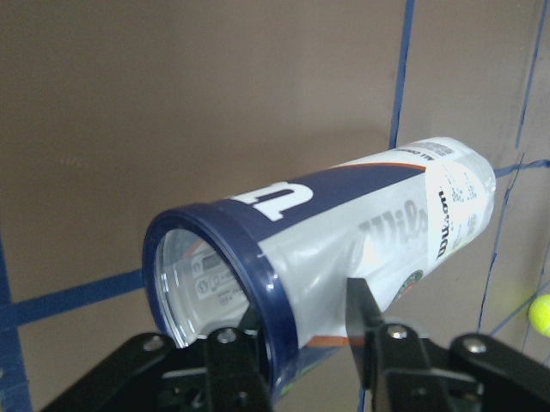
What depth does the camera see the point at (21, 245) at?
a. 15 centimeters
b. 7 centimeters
a

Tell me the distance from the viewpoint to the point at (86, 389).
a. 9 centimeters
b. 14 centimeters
a

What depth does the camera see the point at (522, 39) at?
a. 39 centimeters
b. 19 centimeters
a

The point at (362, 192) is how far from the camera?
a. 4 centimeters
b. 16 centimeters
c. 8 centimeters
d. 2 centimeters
b

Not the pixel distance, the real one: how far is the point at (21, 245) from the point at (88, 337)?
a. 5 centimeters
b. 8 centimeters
a

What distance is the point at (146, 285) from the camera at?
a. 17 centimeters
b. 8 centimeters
a

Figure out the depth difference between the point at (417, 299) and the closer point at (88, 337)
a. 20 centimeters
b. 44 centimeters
a

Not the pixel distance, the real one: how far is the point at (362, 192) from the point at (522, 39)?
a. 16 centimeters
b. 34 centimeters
b

